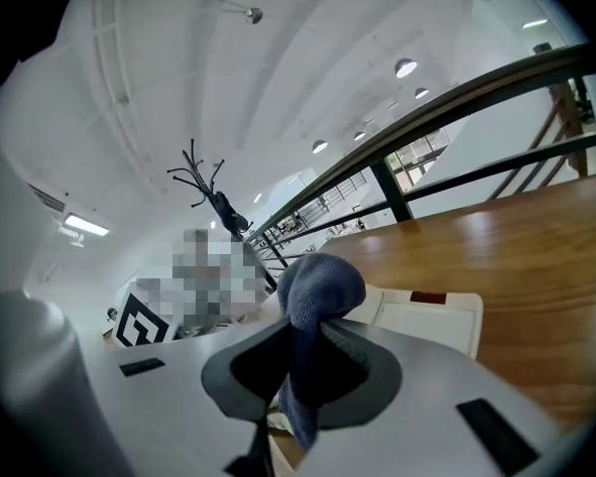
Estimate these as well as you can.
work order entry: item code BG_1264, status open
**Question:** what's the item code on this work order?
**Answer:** the item code is BG_1264.

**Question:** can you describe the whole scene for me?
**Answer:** a gripper is holding a bluish-grey cloth above a wooden surface with a white, tray-like item on it. behind it there's a dark railing, a black coat stand and a big white room with round ceiling lights. part of the background on the left is pixelated.

**Question:** Tell me how far it is between pixel column 187, row 130 and pixel column 184, row 140. In m, please.
**Answer:** 0.30 m

**Question:** Does the gap between the lens and pixel column 211, row 134 exceed 2 m? Write 1 for yes and 0 for no.
**Answer:** 1

**Question:** Need to know how much deeper pixel column 187, row 130 is than pixel column 350, row 285. In m, please.
**Answer:** 2.69 m

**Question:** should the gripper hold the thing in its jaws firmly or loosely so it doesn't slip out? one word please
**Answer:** firmly

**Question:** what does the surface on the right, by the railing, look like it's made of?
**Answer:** it looks like it's made of wood with a shiny finish.

**Question:** Give me the range from the camera to the blue cloth @ column 320, row 285. In m, please.
**Answer:** 0.10 m

